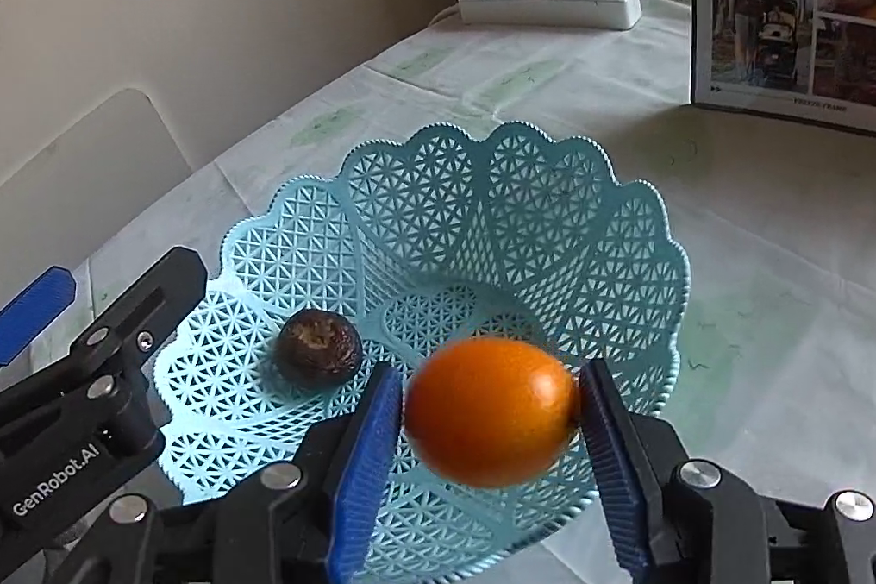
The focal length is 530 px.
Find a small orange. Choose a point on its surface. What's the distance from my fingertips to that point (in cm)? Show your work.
Where the fingertips would meet: at (494, 386), depth ~ 12.9 cm
Small orange: at (487, 407), depth ~ 10.6 cm
Ahead = object depth - fingertip depth = 10.6 - 12.9 = -2.3 cm
Right of the fingertips ~ -0.2 cm
Down from the fingertips ~ -0.2 cm
Total distance = sqrt(ahead**2 + right**2 + down**2) = sqrt((-2.3)**2 + (-0.2)**2 + (-0.2)**2) = 2.3 cm
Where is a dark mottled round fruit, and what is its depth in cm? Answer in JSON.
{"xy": [320, 345], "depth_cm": 22.3}
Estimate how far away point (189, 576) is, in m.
0.06
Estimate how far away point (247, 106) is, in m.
0.71
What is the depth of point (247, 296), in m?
0.24
